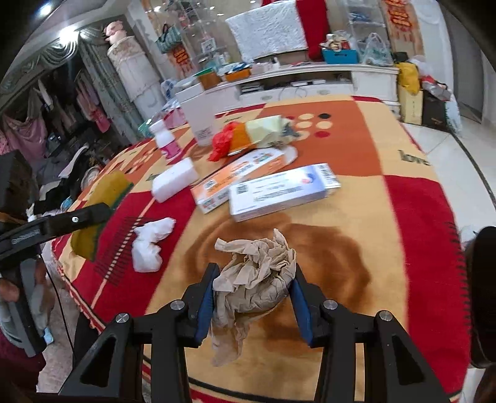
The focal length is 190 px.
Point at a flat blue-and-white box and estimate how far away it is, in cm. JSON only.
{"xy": [284, 192], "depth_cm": 21.0}
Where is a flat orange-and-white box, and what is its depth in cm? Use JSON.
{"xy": [238, 176], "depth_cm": 24.9}
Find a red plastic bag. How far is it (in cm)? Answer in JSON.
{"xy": [222, 143], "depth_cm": 32.0}
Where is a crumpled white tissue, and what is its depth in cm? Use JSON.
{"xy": [150, 243], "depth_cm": 21.5}
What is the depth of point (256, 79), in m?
1.40
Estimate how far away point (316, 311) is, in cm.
7.2
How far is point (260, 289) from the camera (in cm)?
9.6
